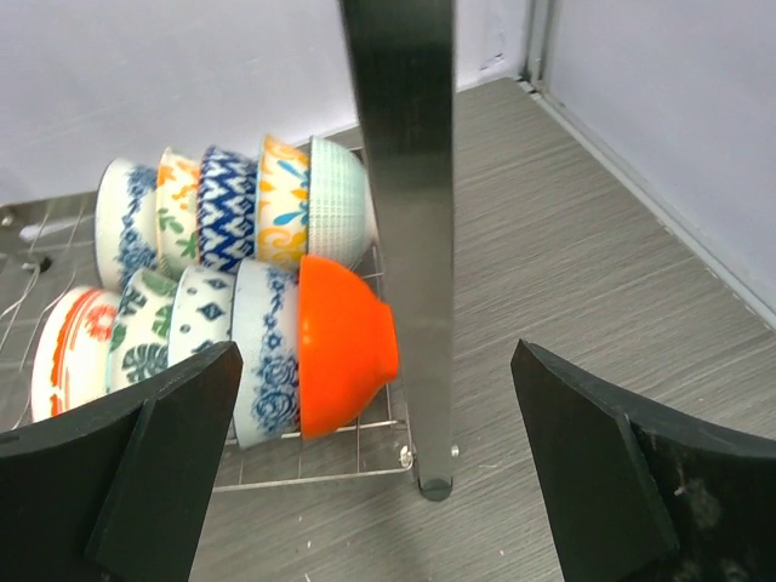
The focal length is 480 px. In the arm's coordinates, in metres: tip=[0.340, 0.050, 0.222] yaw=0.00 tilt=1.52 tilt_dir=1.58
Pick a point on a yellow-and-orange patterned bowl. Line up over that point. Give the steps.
Yellow-and-orange patterned bowl: at (284, 169)
Spot straight below the gripper: (426, 512)
Gap right in the image ~ -0.074 m
Gap up in the image ~ 0.186 m
Image right, in the arm's axes = (cos(yaw), sin(yaw)) = (cos(0.00), sin(0.00)) = (1.000, 0.000)
Image up, in the arm's axes = (-sin(yaw), cos(yaw)) = (0.000, 1.000)
Move = gap right * image right + gap up * image up = -0.074 * (1.000, 0.000) + 0.186 * (0.000, 1.000) = (-0.074, 0.186) m
Goal = tip + move = (0.340, 0.050) + (-0.074, 0.186) = (0.266, 0.236) m
Length of the move = sqrt((-0.074)**2 + 0.186**2) = 0.200 m
Lined up before moving (within 0.02 m)? 0.200 >= 0.02, so no
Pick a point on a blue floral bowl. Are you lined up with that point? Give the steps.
Blue floral bowl: at (264, 314)
Spot straight below the gripper: (426, 512)
Gap right in the image ~ -0.070 m
Gap up in the image ~ 0.068 m
Image right, in the arm's axes = (cos(yaw), sin(yaw)) = (cos(0.00), sin(0.00)) = (1.000, 0.000)
Image up, in the arm's axes = (-sin(yaw), cos(yaw)) = (0.000, 1.000)
Move = gap right * image right + gap up * image up = -0.070 * (1.000, 0.000) + 0.068 * (0.000, 1.000) = (-0.070, 0.068) m
Goal = tip + move = (0.340, 0.050) + (-0.070, 0.068) = (0.270, 0.118) m
Length of the move = sqrt((-0.070)**2 + 0.068**2) = 0.098 m
Lined up (within 0.02 m)? 0.098 >= 0.02, so no
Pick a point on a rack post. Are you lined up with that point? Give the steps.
Rack post: at (400, 39)
Spot straight below the gripper: (426, 512)
Gap right in the image ~ 0.020 m (measured in the arm's xy plane; from this camera angle, the point appears left of the landing spot)
Gap up in the image ~ 0.006 m
Image right, in the arm's axes = (cos(yaw), sin(yaw)) = (cos(0.00), sin(0.00)) = (1.000, 0.000)
Image up, in the arm's axes = (-sin(yaw), cos(yaw)) = (0.000, 1.000)
Move = gap right * image right + gap up * image up = 0.020 * (1.000, 0.000) + 0.006 * (0.000, 1.000) = (0.020, 0.006) m
Goal = tip + move = (0.340, 0.050) + (0.020, 0.006) = (0.360, 0.056) m
Length of the move = sqrt(0.020**2 + 0.006**2) = 0.021 m
Lined up (within 0.02 m)? 0.021 >= 0.02, so no
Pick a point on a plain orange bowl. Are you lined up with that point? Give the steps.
Plain orange bowl: at (348, 348)
Spot straight below the gripper: (426, 512)
Gap right in the image ~ -0.030 m
Gap up in the image ~ 0.059 m
Image right, in the arm's axes = (cos(yaw), sin(yaw)) = (cos(0.00), sin(0.00)) = (1.000, 0.000)
Image up, in the arm's axes = (-sin(yaw), cos(yaw)) = (0.000, 1.000)
Move = gap right * image right + gap up * image up = -0.030 * (1.000, 0.000) + 0.059 * (0.000, 1.000) = (-0.030, 0.059) m
Goal = tip + move = (0.340, 0.050) + (-0.030, 0.059) = (0.310, 0.109) m
Length of the move = sqrt((-0.030)**2 + 0.059**2) = 0.066 m
Lined up (within 0.02 m)? 0.066 >= 0.02, so no
